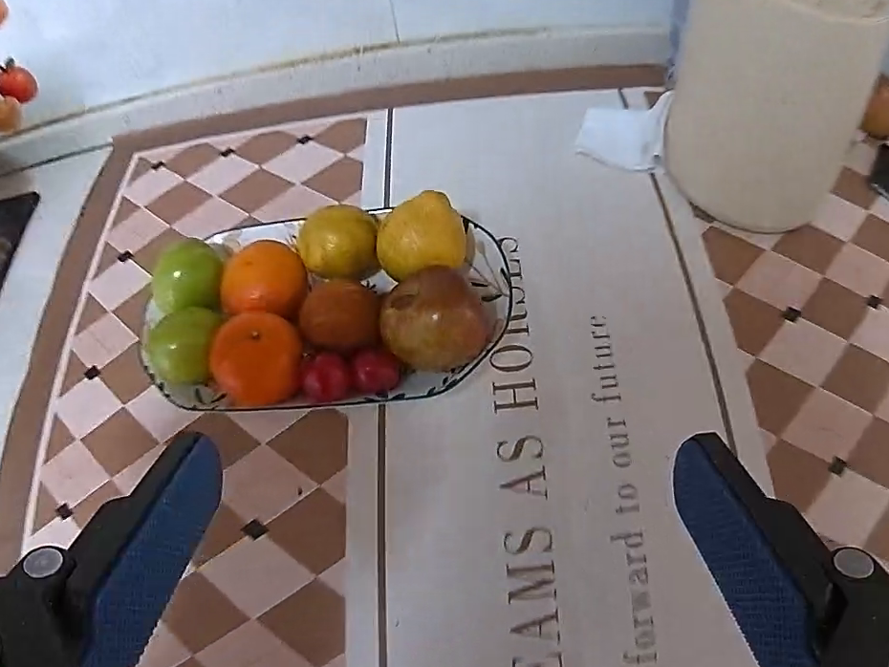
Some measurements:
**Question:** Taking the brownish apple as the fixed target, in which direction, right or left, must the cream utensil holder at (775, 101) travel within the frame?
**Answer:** left

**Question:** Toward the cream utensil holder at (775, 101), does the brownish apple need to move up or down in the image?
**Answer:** up

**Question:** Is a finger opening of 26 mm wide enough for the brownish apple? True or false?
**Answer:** false

